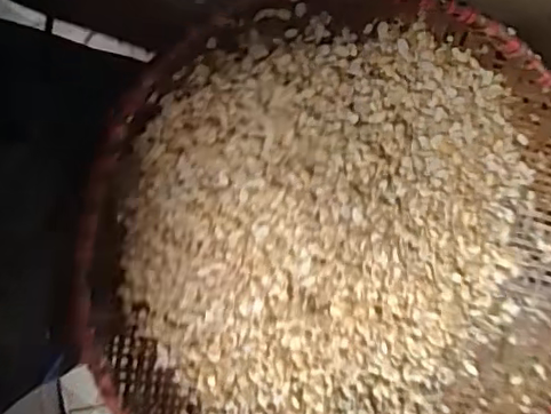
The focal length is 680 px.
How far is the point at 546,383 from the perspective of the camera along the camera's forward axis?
507mm

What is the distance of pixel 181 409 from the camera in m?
0.497

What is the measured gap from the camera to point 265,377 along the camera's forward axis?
52.1cm

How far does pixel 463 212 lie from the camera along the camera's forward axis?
507 millimetres

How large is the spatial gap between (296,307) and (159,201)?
121mm

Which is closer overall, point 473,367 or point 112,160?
point 112,160

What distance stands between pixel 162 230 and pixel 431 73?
21.9cm

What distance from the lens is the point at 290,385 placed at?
519 mm

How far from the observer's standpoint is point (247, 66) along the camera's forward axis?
45.1 centimetres

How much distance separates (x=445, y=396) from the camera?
1.762 feet

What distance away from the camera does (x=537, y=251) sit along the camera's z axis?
1.727 feet

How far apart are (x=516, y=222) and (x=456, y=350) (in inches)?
4.43

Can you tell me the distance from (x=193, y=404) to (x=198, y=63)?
240 mm

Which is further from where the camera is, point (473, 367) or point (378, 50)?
point (473, 367)

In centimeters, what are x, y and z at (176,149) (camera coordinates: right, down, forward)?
(-6.5, -3.9, 45.8)

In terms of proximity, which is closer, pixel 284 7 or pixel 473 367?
pixel 284 7

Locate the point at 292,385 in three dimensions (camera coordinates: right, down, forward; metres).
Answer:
(0.013, 0.134, 0.519)

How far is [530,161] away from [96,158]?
1.040 ft

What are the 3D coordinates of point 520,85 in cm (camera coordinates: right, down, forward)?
(17.9, -8.9, 47.7)

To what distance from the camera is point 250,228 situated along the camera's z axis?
1.537 feet

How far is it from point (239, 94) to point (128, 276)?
14.6 centimetres
